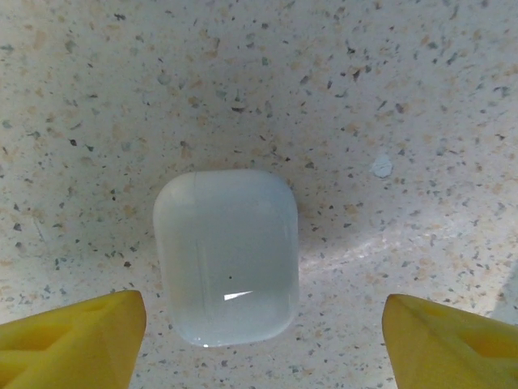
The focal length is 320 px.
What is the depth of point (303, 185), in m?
0.110
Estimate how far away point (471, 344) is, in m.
0.068
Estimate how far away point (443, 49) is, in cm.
10.0
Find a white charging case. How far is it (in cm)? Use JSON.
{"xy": [225, 223], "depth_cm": 9.3}
